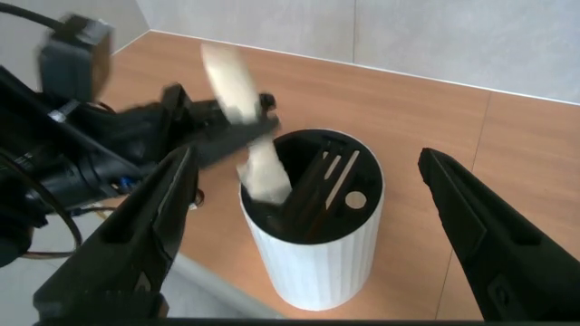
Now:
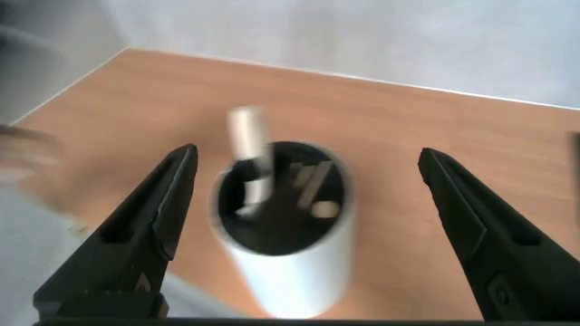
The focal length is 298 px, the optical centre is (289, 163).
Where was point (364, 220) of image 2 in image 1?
[385, 214]
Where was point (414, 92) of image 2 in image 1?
[441, 87]
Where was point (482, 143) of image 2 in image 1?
[511, 142]
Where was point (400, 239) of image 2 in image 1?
[421, 236]
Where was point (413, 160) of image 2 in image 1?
hidden
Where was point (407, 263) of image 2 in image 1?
[428, 261]
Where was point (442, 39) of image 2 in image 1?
[476, 32]
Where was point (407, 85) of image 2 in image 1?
[434, 79]
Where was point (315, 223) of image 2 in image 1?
[343, 213]
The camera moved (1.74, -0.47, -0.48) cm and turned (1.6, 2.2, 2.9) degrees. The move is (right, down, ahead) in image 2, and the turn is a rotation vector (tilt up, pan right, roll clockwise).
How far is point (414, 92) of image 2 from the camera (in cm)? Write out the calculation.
In image 1: (441, 87)
Lens distortion: small
Without the rotation = (441, 87) rotated by (-1.6, -2.2, -2.9) degrees = (422, 90)
Disparity in x = 422 - 414 = 8 px, too small to triangulate
Depth by eye ≈ 70.4 cm
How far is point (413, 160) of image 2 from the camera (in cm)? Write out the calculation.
In image 1: hidden, so can't triangulate
Depth by eye ≈ 56.8 cm
